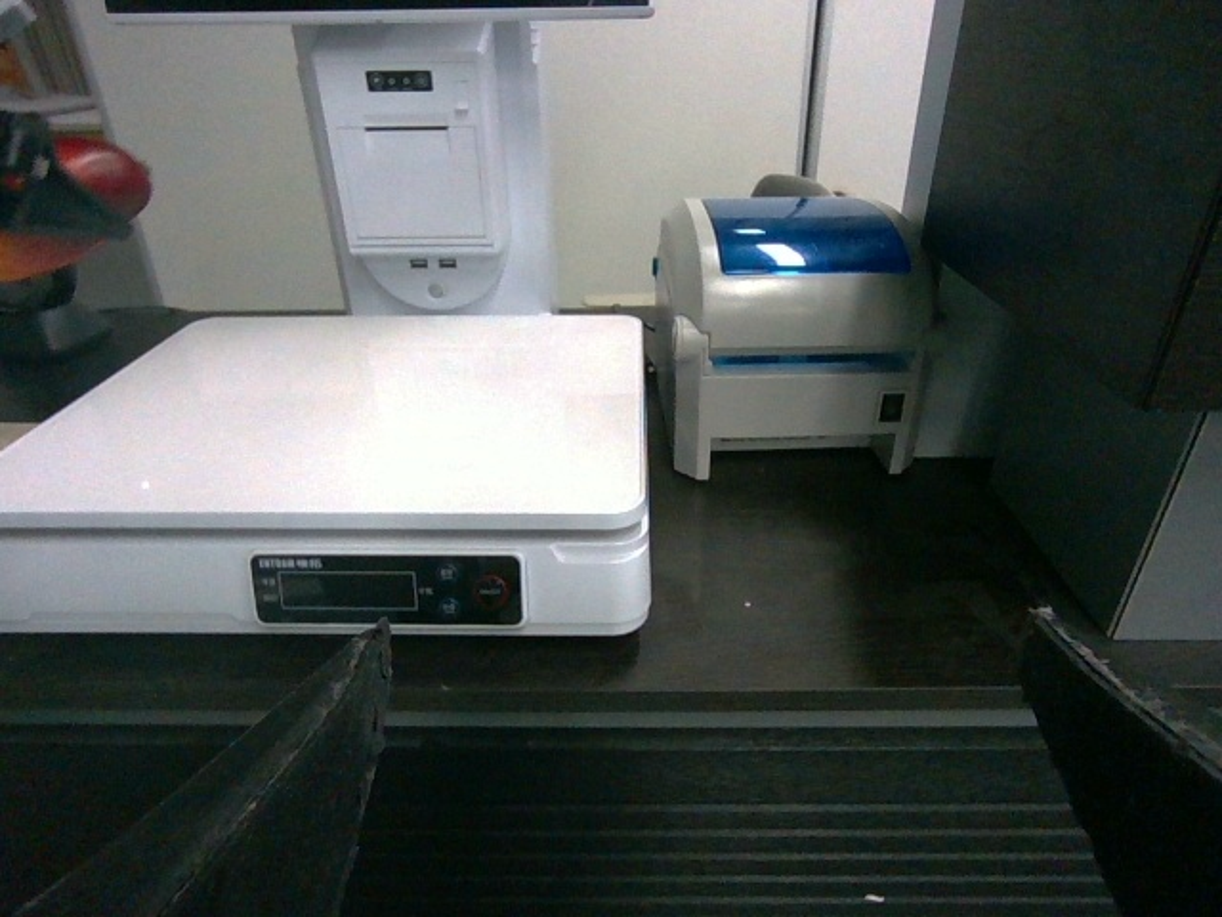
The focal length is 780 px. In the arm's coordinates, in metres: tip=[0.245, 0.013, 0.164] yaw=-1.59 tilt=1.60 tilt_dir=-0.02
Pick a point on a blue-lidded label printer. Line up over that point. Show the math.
Blue-lidded label printer: pixel (791, 323)
Where the gripper would land: below the picture
Gap right in the picture ≈ 0.093 m
Gap up in the picture ≈ 0.409 m
Picture right, in the arm's axes = (cos(yaw), sin(yaw)) = (cos(-1.59), sin(-1.59)) = (-0.019, -1.000)
Picture up, in the arm's axes = (-sin(yaw), cos(yaw)) = (1.000, -0.019)
Move = gap right · picture right + gap up · picture up = 0.093 · (-0.019, -1.000) + 0.409 · (1.000, -0.019) = (0.407, -0.101) m
New position = tip + move = (0.245, 0.013) + (0.407, -0.101) = (0.652, -0.088) m
Distance to move = √(0.407² + (-0.101)²) = 0.419 m
Already lined up (within 0.02 m)? 0.419 ≥ 0.02, so no
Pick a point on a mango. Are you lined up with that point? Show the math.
Mango: pixel (119, 178)
Where the gripper would land: below the picture
Gap right in the picture ≈ -0.275 m
Gap up in the picture ≈ 0.342 m
Picture right, in the arm's axes = (cos(yaw), sin(yaw)) = (cos(-1.59), sin(-1.59)) = (-0.019, -1.000)
Picture up, in the arm's axes = (-sin(yaw), cos(yaw)) = (1.000, -0.019)
Move = gap right · picture right + gap up · picture up = -0.275 · (-0.019, -1.000) + 0.342 · (1.000, -0.019) = (0.347, 0.269) m
New position = tip + move = (0.245, 0.013) + (0.347, 0.269) = (0.592, 0.282) m
Distance to move = √(0.347² + 0.269²) = 0.439 m
Lined up (within 0.02 m)? 0.439 ≥ 0.02, so no
